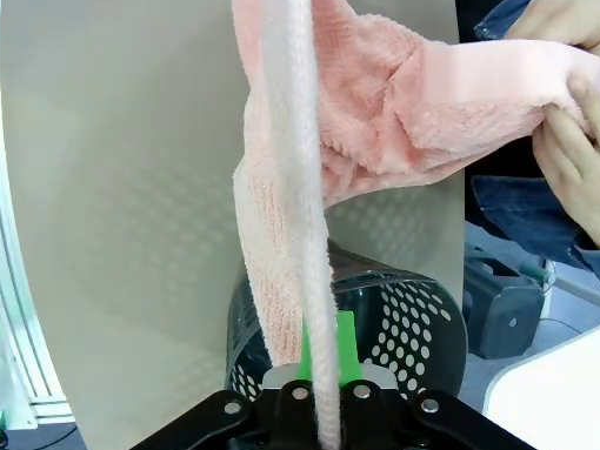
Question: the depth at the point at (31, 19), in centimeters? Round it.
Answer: 39 centimeters

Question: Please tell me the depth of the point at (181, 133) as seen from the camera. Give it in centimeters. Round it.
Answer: 46 centimeters

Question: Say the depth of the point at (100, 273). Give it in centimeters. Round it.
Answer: 47 centimeters

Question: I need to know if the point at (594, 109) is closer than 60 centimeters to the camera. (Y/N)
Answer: Y

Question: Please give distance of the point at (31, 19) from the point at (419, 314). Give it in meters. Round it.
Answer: 0.57 meters

